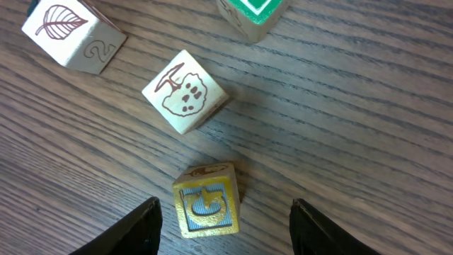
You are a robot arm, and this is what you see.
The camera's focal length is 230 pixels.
### If someone behind the camera can't find the cube near (66, 25), should I say check to the right or left of the tree-print block near (185, 94)?
[A] right
[B] left
B

### If a detector's box for the tree-print block near (185, 94) landed squarely on the cube near (66, 25), is the box displaced to the left or right of where it belongs?
[A] left
[B] right
A

### Rejecting the object shown higher in the frame, which of the cube near (66, 25) or the tree-print block near (185, 94) would be chosen?
[A] the tree-print block
[B] the cube
A

